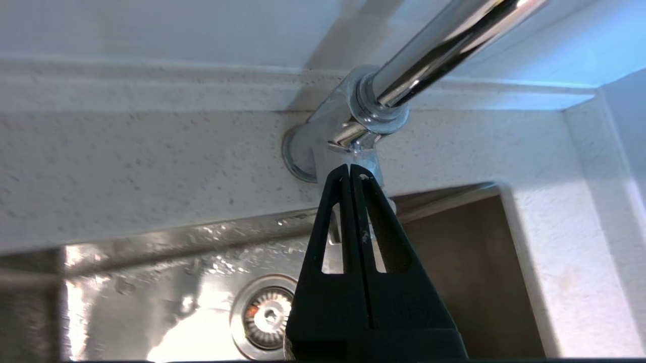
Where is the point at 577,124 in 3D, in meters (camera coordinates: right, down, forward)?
(0.348, -0.085, 0.451)

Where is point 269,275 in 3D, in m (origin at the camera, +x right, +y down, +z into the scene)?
(-0.081, 0.129, 0.477)

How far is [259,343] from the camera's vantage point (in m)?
0.44

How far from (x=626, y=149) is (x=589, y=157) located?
3.8cm

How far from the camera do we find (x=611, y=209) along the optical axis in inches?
16.84

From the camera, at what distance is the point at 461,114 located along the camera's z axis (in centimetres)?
39.6

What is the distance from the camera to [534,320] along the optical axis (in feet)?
1.20

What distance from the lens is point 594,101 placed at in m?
0.43

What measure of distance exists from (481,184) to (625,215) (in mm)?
208

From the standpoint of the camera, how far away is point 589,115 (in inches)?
17.28

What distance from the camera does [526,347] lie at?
1.212 feet

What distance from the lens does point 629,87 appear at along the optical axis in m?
0.40

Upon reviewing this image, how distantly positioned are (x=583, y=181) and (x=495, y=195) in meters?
0.16

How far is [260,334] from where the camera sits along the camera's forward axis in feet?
1.46

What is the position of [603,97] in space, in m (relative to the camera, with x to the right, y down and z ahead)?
(0.361, -0.116, 0.424)
